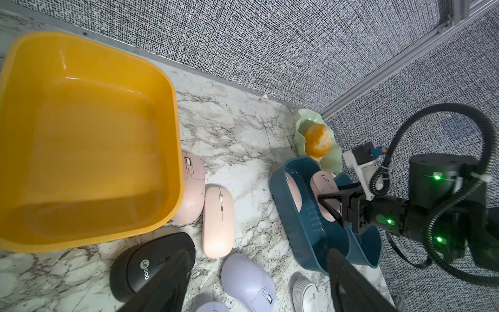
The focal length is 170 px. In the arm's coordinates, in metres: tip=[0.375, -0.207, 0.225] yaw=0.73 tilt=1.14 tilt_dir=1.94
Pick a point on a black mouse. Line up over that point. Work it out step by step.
Black mouse: pixel (139, 262)
Where the gripper would land: (160, 266)
Gap right in the image ≈ -0.031 m
Gap up in the image ≈ 0.003 m
Image right, in the arm's axes = (cos(yaw), sin(yaw)) = (cos(0.73), sin(0.73)) = (0.745, 0.667)
Image up, in the arm's axes = (-sin(yaw), cos(yaw)) = (-0.667, 0.745)
Move = gap right × image right + gap up × image up = -0.031 × (0.745, 0.667) + 0.003 × (-0.667, 0.745) = (-0.025, -0.018) m
Goal = tip + move = (0.375, -0.207) + (-0.025, -0.018) = (0.350, -0.225) m
Distance to move = √((-0.025)² + (-0.018)²) = 0.031 m
Lined up to begin with (within 0.02 m)? 0.031 ≥ 0.02, so no
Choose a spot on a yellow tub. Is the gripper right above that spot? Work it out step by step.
Yellow tub: pixel (92, 179)
Where the gripper would land: (160, 266)
Gap right in the image ≈ -0.107 m
Gap up in the image ≈ 0.090 m
Image right, in the arm's axes = (cos(yaw), sin(yaw)) = (cos(0.73), sin(0.73)) = (0.745, 0.667)
Image up, in the arm's axes = (-sin(yaw), cos(yaw)) = (-0.667, 0.745)
Move = gap right × image right + gap up × image up = -0.107 × (0.745, 0.667) + 0.090 × (-0.667, 0.745) = (-0.140, -0.004) m
Goal = tip + move = (0.375, -0.207) + (-0.140, -0.004) = (0.235, -0.211) m
Distance to move = √((-0.140)² + (-0.004)²) = 0.140 m
Lined up (within 0.02 m)? 0.140 ≥ 0.02, so no
